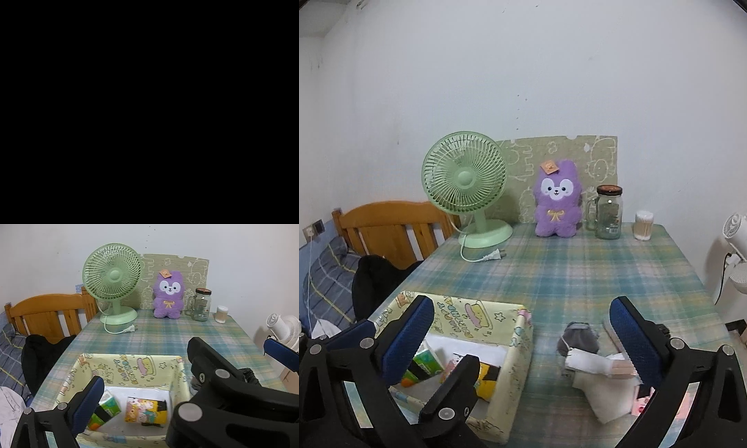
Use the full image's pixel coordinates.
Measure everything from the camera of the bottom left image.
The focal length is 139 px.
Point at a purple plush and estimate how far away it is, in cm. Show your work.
Pixel: (168, 296)
Opposite edges: (154, 294), (183, 295)
Span in pixels = √((183 - 154)² + (295 - 294)²) = 29 px
True span ≈ 12.8 cm
Depth = focal length · true span / span in pixels = 139 · 12.8 / 29 = 61.4 cm
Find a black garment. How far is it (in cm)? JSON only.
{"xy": [39, 359], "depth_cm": 57.6}
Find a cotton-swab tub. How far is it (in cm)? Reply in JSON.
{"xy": [222, 314], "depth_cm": 58.3}
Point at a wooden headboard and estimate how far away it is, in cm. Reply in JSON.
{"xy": [48, 312], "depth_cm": 67.4}
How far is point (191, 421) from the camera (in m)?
0.038
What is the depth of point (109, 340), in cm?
46.5
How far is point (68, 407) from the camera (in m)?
0.066
